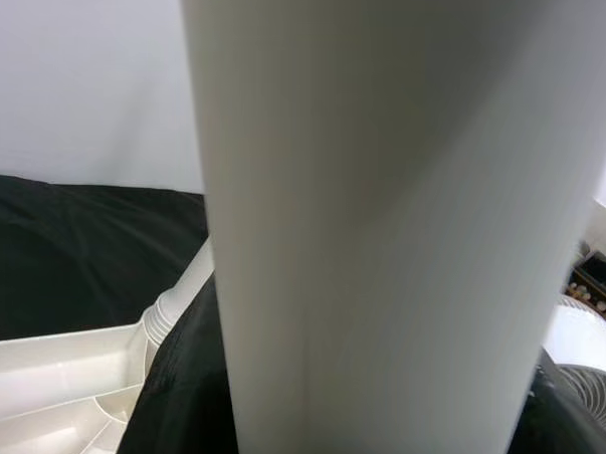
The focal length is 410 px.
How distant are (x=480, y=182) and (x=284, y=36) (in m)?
0.028

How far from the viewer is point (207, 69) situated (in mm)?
52

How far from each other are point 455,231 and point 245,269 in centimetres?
2.8

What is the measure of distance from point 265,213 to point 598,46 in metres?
0.042

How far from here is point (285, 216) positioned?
2.01 inches

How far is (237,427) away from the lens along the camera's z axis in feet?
0.210

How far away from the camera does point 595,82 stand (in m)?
0.046

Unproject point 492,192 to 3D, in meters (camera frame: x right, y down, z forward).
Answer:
(0.022, -0.004, 0.048)

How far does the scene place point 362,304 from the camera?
5.1 centimetres

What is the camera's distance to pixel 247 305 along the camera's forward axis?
0.059m

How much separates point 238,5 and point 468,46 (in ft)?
0.085

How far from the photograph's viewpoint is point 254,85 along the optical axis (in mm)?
47

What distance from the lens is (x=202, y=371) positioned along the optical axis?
0.063m

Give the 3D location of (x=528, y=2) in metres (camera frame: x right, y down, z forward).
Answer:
(0.024, -0.024, 0.043)

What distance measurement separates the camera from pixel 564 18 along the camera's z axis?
4.3 centimetres

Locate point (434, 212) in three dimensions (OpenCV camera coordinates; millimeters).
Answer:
(15, -2, 47)
